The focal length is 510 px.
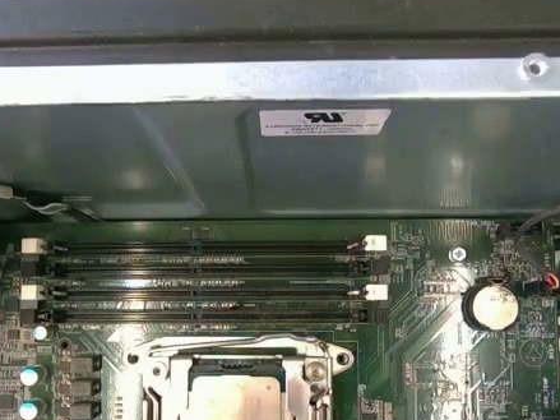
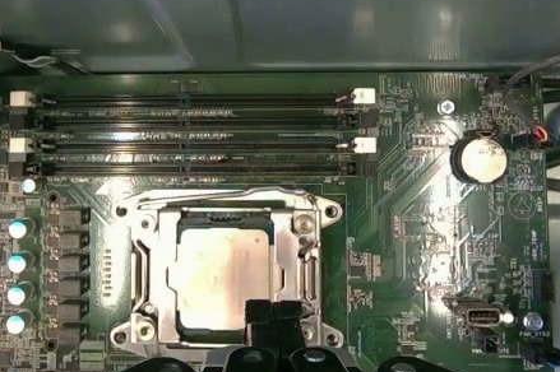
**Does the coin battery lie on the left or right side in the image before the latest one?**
Right.

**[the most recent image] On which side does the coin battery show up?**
Right.

